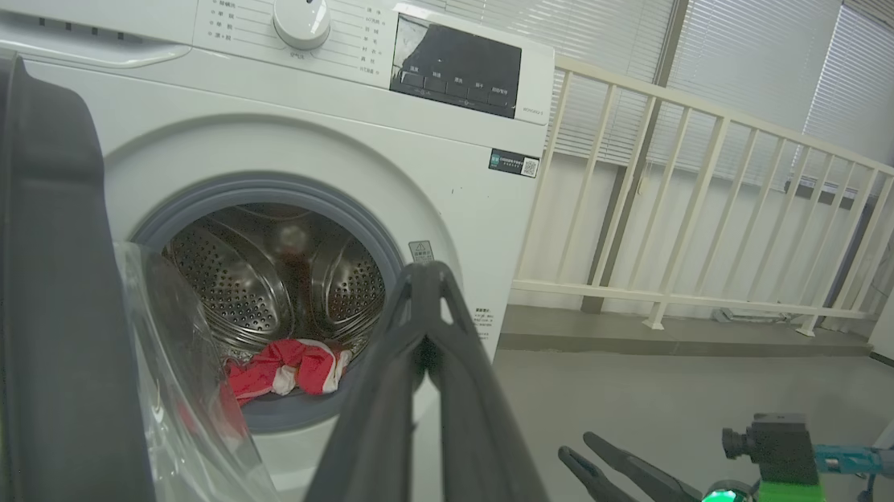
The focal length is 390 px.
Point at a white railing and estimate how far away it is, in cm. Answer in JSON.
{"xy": [797, 293], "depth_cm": 185.9}
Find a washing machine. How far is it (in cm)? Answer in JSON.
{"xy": [293, 100], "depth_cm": 39.8}
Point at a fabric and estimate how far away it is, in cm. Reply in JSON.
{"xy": [297, 361], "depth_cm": 58.2}
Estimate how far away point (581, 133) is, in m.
1.494
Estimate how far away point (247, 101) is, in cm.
38.6
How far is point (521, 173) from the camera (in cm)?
47.9
